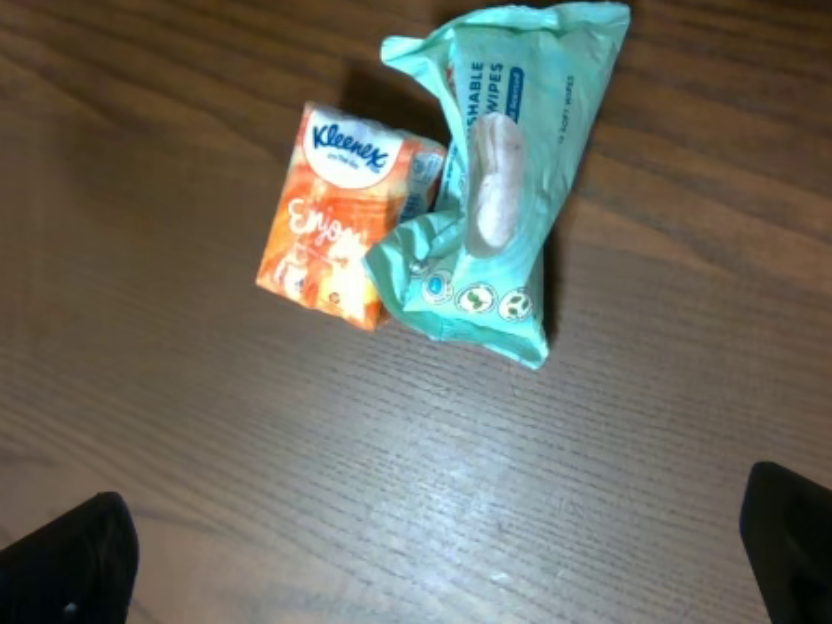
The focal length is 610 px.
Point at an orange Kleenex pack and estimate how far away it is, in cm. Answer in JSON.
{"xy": [362, 177], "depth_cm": 21.2}
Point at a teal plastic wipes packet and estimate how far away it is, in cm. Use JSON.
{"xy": [514, 64], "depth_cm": 19.2}
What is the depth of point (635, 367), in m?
0.23
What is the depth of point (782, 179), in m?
0.20
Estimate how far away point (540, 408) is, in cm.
24.2
